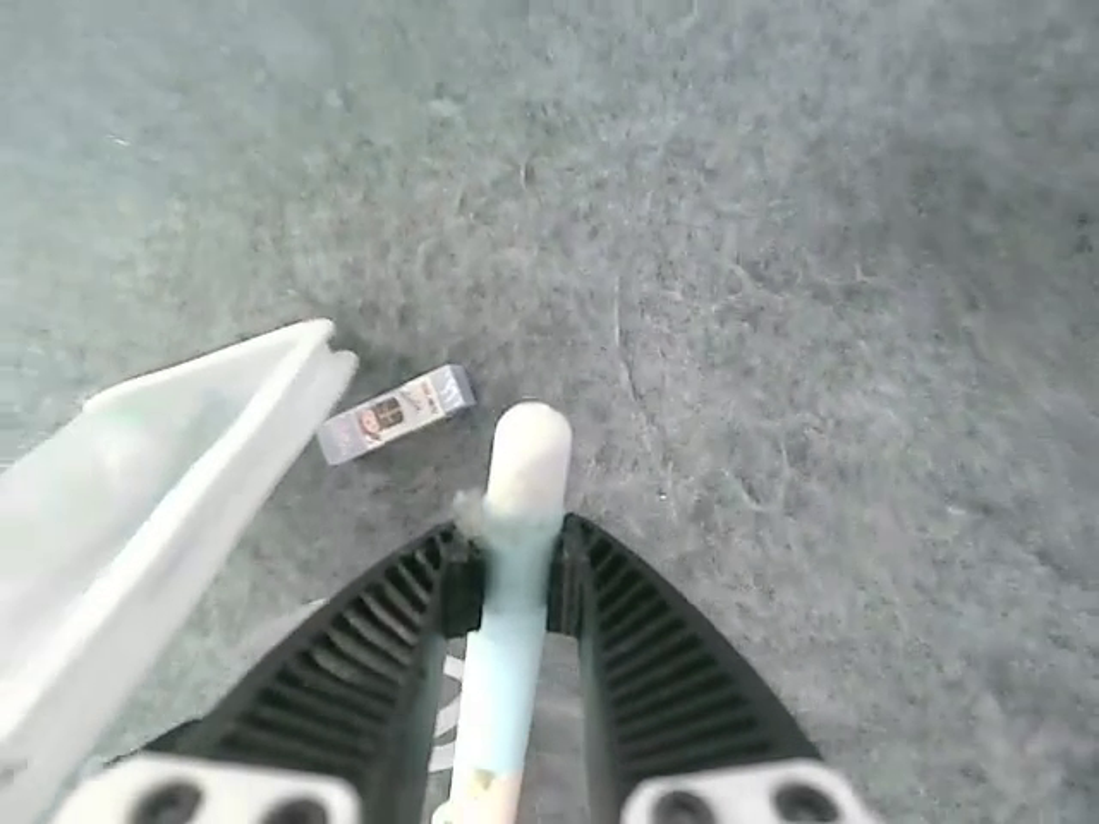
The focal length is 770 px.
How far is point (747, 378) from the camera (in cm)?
27.4
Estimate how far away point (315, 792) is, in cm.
7.7
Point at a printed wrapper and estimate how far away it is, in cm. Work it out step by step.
Location: (395, 412)
Opposite edges: (320, 447), (469, 381)
Span in pixels = √((469 - 320)² + (447 - 381)²) = 163 px
Physical span ≈ 6.5 cm
Depth = focal length × physical span / span in pixels = 770 × 6.5 / 163 = 30.7 cm
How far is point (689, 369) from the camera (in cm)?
27.9
